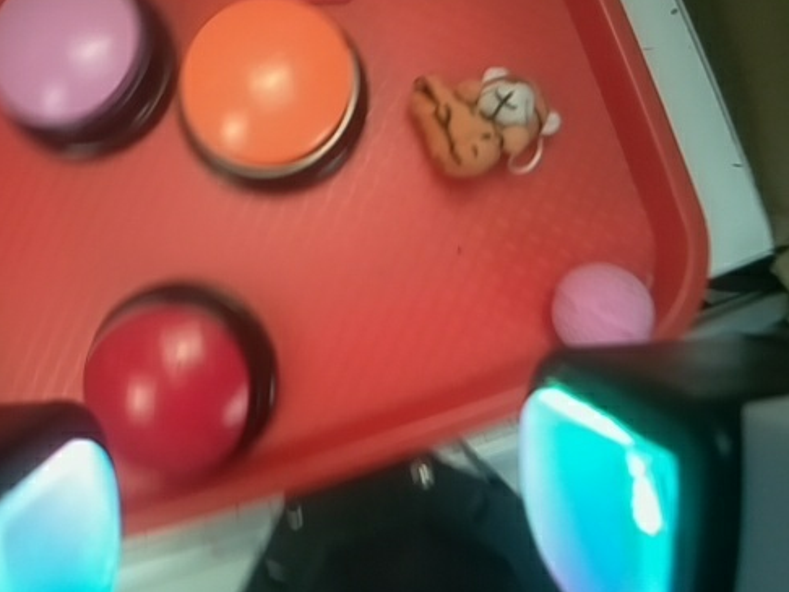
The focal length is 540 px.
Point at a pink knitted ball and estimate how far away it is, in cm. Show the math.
Pixel: (601, 302)
Opposite edges: (552, 304), (651, 304)
Apparent size = 651 − 552 = 99 px
Real size ≈ 3.9 cm
Depth = focal length × real size / apparent size = 540 × 3.9 / 99 = 21.3 cm
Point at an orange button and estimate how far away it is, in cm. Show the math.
Pixel: (270, 73)
Opposite edges: (180, 91), (356, 72)
Apparent size = √((356 − 180)² + (91 − 72)²) = 177 px
Real size ≈ 7.5 cm
Depth = focal length × real size / apparent size = 540 × 7.5 / 177 = 22.9 cm
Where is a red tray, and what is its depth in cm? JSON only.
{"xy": [400, 281], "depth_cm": 25.0}
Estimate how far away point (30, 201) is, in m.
0.26
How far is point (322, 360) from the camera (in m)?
0.25
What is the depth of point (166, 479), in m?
0.24
